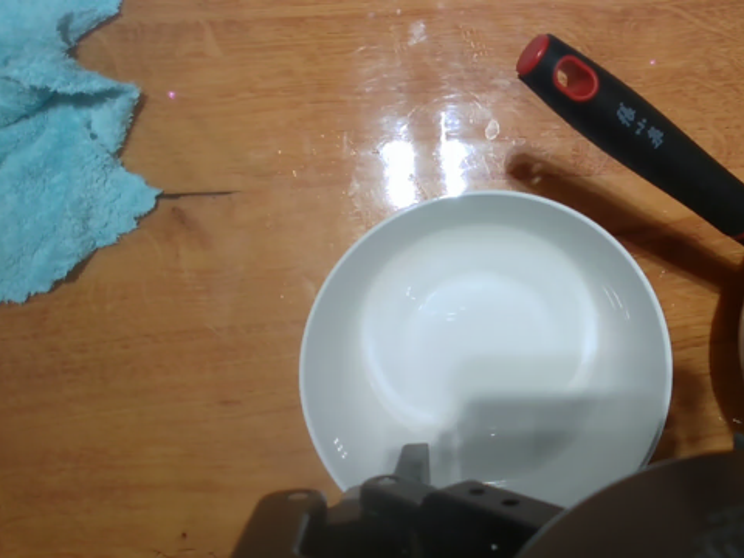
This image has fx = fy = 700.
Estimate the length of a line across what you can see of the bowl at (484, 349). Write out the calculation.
True size ≈ 18.2 cm
Edge pixels: (305, 331), (670, 357)
Size in pixels = √((670 − 305)² + (357 − 331)²) = 366 px
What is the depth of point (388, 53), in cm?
42.5
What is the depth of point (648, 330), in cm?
35.8
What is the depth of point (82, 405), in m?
0.43
